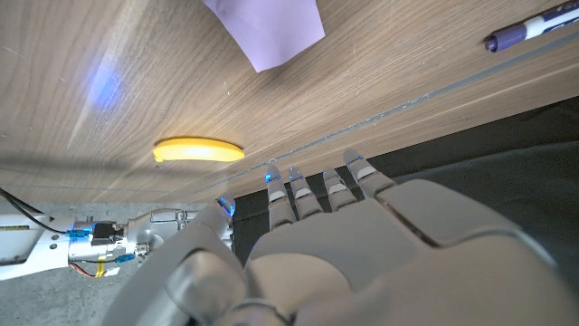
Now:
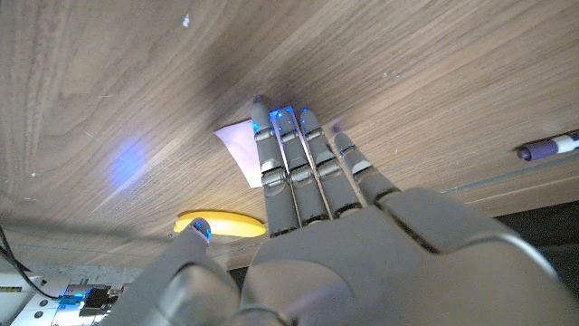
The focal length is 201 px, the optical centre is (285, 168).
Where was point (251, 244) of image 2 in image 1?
[239, 171]
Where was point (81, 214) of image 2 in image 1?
[59, 149]
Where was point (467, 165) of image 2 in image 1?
[434, 65]
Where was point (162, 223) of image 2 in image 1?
[143, 154]
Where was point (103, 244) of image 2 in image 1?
[98, 180]
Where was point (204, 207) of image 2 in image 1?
[176, 134]
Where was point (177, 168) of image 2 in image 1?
[128, 89]
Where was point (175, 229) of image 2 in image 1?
[157, 159]
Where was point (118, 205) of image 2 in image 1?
[89, 136]
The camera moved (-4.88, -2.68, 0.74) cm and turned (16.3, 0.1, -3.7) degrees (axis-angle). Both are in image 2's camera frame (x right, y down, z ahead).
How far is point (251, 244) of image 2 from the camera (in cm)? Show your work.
Match in image 1: (239, 171)
Lens distortion: small, but non-square pixels can throw off triangulation
Depth by eye ≈ 56.7 cm
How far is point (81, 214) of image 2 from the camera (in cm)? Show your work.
Match in image 1: (59, 149)
Lens distortion: small
With the camera's turn undone = (59, 149) rotated by (-16.3, -0.1, 3.7) degrees = (57, 192)
Parallax in x = 57 − 81 = -24 px
Pixels from centre = 57 − 285 = -228 px
Depth = (focal length × move right − pixels from centre × move ahead) ÷ parallax = (201 × (-4.88) − (-228) × 0.74) ÷ (-24) = (-980.88 − (-168.72)) ÷ (-24) = -812.16 ÷ (-24) = 33.8 cm
